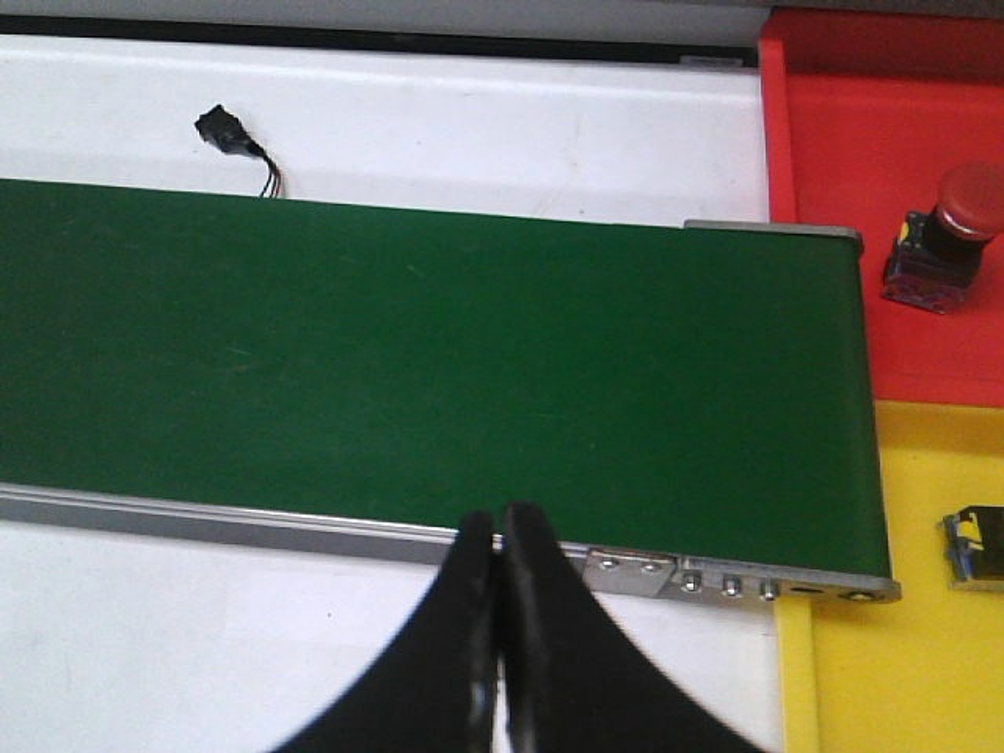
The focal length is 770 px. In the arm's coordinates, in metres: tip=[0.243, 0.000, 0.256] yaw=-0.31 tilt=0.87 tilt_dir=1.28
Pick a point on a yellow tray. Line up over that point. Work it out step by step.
Yellow tray: pixel (904, 675)
Spot straight below the gripper: (527, 697)
Offset right in the picture ≈ 0.157 m
Offset up in the picture ≈ 0.014 m
Picture right, in the arm's axes = (cos(yaw), sin(yaw)) = (cos(-0.31), sin(-0.31)) = (0.952, -0.305)
Picture up, in the arm's axes = (-sin(yaw), cos(yaw)) = (0.305, 0.952)
Move = offset right × picture right + offset up × picture up = 0.157 × (0.952, -0.305) + 0.014 × (0.305, 0.952) = (0.154, -0.035) m
Goal = tip + move = (0.243, 0.000) + (0.154, -0.035) = (0.397, -0.035) m
Length of the move = √(0.154² + (-0.035)²) = 0.158 m
Already lined up (within 0.02 m)? 0.158 ≥ 0.02, so no
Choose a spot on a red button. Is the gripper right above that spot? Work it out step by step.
Red button: pixel (970, 192)
Spot straight below the gripper: (527, 697)
Offset right in the picture ≈ 0.201 m
Offset up in the picture ≈ 0.201 m
Picture right, in the arm's axes = (cos(yaw), sin(yaw)) = (cos(-0.31), sin(-0.31)) = (0.952, -0.305)
Picture up, in the arm's axes = (-sin(yaw), cos(yaw)) = (0.305, 0.952)
Move = offset right × picture right + offset up × picture up = 0.201 × (0.952, -0.305) + 0.201 × (0.305, 0.952) = (0.253, 0.130) m
Goal = tip + move = (0.243, 0.000) + (0.253, 0.130) = (0.496, 0.130) m
Length of the move = √(0.253² + 0.130²) = 0.284 m
Lined up (within 0.02 m)? 0.284 ≥ 0.02, so no
